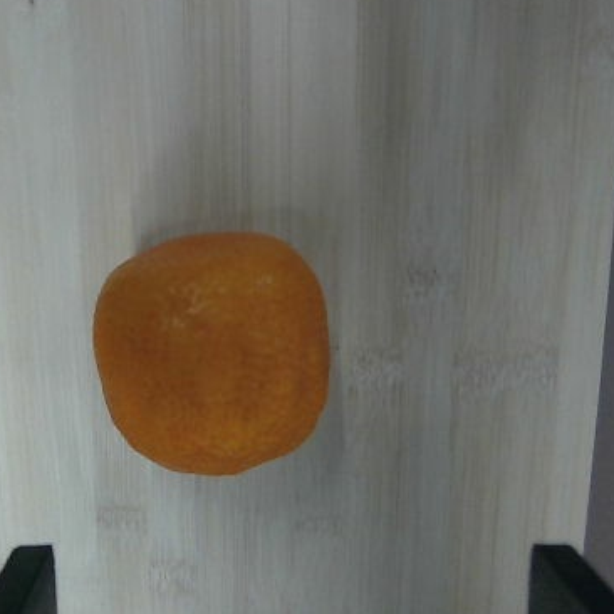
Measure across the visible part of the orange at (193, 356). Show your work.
True size ≈ 6.8 cm
Edge pixels: (98, 365), (329, 344)
Size in pixels = √((329 - 98)² + (365 - 344)²) = 232 px
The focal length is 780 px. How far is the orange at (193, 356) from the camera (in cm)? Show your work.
Depth = focal length · true size / size in pixels = 780 · 6.8 / 232 = 22.9 cm
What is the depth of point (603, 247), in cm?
27.6
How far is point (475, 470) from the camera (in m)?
0.30
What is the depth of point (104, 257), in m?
0.28
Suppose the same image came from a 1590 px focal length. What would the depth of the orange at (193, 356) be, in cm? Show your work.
Depth = focal length · true size / size in pixels = 1590 · 6.8 / 232 = 46.6 cm
